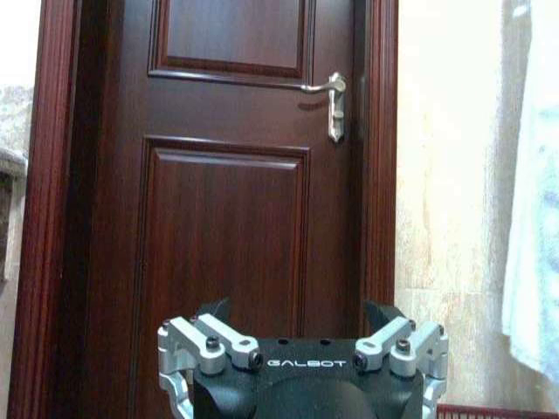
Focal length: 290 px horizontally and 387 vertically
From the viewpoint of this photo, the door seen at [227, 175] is 29.6in away.
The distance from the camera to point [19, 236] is 23.9in.
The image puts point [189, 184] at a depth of 29.3in.
